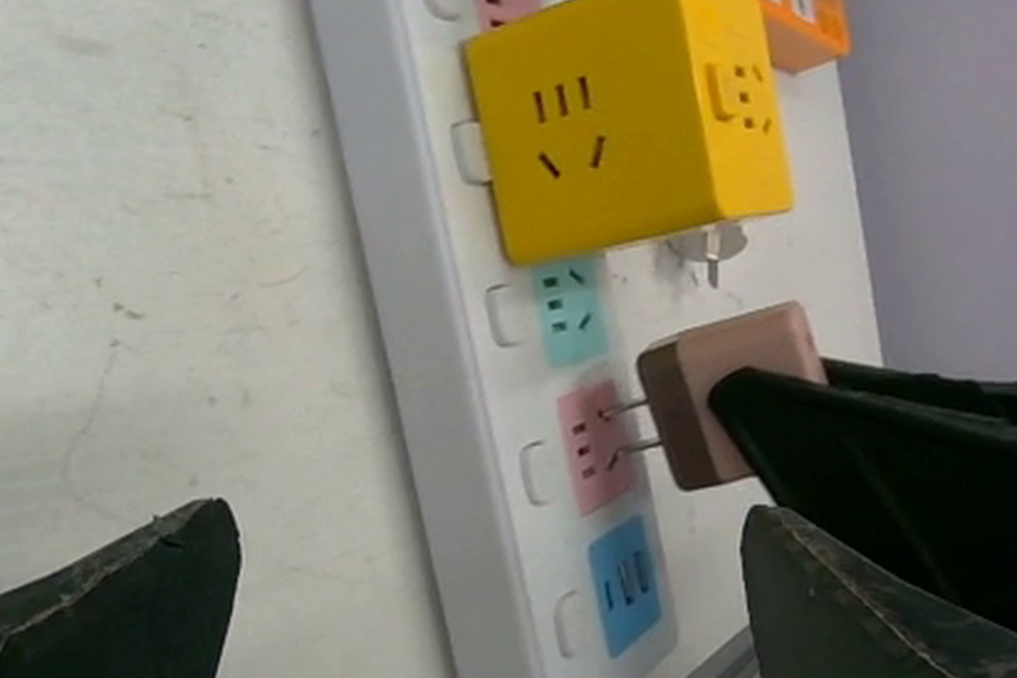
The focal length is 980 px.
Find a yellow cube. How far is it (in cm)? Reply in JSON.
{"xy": [629, 112], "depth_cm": 22.4}
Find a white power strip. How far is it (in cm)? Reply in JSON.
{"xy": [503, 352], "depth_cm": 24.7}
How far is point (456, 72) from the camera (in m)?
0.24
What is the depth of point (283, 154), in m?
0.23
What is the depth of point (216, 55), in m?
0.22
